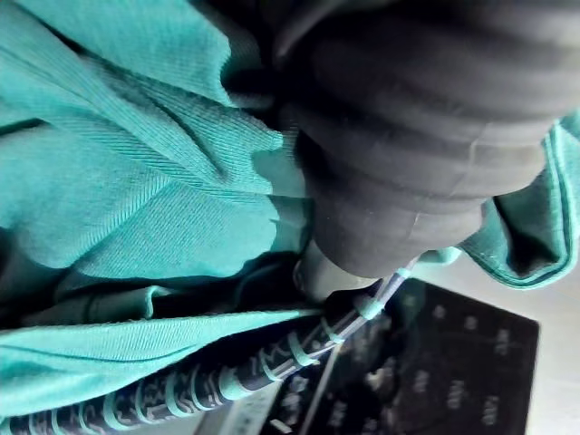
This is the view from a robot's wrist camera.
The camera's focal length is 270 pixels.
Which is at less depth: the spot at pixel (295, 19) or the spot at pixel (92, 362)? spot at pixel (295, 19)
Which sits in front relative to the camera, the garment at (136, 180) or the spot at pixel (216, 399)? garment at (136, 180)
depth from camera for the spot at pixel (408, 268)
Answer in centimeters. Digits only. 8.0
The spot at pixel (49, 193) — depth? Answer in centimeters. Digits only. 7.0
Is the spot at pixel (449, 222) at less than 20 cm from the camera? Yes
